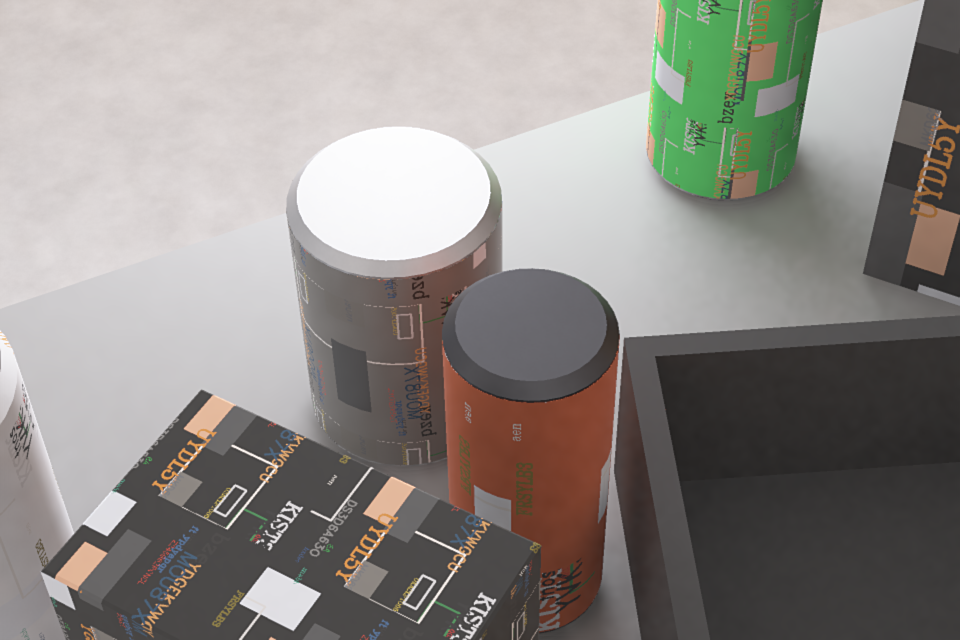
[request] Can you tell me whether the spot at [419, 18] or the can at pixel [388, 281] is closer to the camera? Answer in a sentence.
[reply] It's the can at pixel [388, 281].
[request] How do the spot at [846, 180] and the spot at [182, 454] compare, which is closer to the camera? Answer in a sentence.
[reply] The closer one is the spot at [182, 454].
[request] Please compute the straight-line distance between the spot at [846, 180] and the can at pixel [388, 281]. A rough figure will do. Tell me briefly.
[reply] Close to 267mm.
